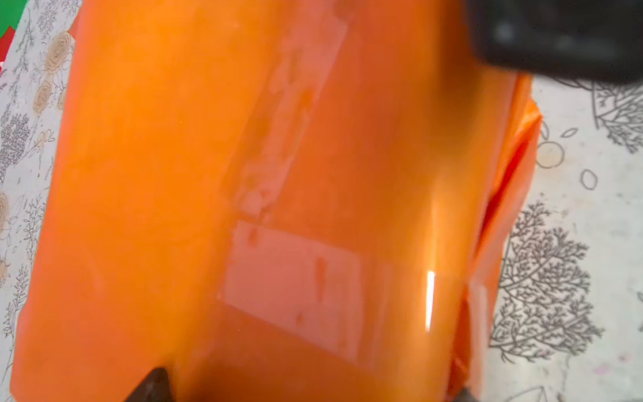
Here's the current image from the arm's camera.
**how far away is the surface at <94, 134> from the camera in this shot
Roughly is fine.**
about 12 cm

**Kindly provide the distance between the surface at <149, 4> and the surface at <124, 364>. Roughly is fine.**
about 10 cm

**How far does the camera sit from the surface at <99, 21>? Roughly is fine.**
about 12 cm

**Which one's further back, the surface at <11, 48> or the surface at <544, 228>?**
the surface at <11, 48>

**distance from the surface at <544, 228> to the surface at <55, 278>? Roughly is fine.**
about 16 cm

**How far does the camera sit from the surface at <149, 4>? Roughly is fine.**
about 11 cm

